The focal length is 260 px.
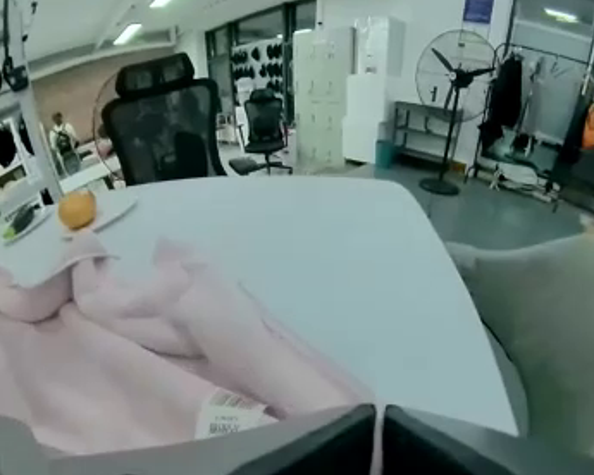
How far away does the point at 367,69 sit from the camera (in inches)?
106.28

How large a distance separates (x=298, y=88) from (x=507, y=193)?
114.98 inches

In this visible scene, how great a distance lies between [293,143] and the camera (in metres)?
3.88

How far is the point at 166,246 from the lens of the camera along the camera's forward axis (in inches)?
12.56

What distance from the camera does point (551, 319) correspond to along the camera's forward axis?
0.751ft

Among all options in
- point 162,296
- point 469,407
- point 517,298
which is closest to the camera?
point 469,407

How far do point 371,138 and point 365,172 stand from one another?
0.46 metres

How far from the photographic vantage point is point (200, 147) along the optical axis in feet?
4.02

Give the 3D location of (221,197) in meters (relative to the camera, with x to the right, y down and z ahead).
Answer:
(-0.123, -0.066, 0.441)

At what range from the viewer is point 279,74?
172.24 inches

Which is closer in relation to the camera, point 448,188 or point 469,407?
point 469,407

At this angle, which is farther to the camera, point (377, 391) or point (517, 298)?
point (517, 298)

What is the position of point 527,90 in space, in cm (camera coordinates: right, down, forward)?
(212.6, -162.6, 181.4)

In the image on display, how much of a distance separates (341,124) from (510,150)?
2.01 meters

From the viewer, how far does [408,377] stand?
0.14 metres

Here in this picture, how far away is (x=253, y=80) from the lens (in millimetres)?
4831

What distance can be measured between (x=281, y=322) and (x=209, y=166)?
1.20 meters

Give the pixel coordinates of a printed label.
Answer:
(233, 420)
